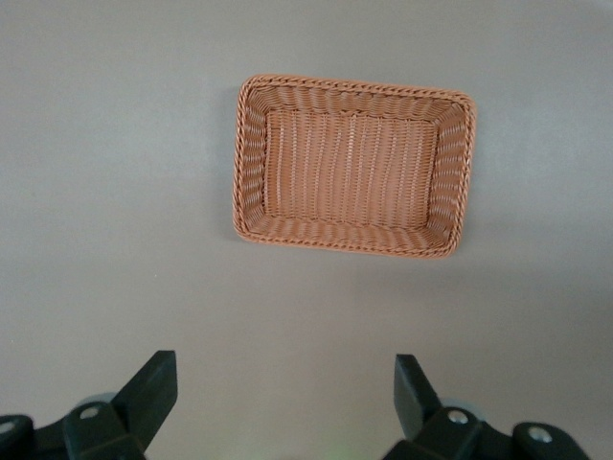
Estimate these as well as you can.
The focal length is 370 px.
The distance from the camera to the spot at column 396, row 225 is 61.1 cm.
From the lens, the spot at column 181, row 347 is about 65.6 cm away.
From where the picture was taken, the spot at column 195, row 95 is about 59.1 cm away.
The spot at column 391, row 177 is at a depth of 59.8 cm.
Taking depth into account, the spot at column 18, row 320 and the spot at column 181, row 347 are 29.5 cm apart.
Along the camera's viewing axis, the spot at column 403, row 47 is 57.4 cm out.
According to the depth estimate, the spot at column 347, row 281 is 63.1 cm from the camera.
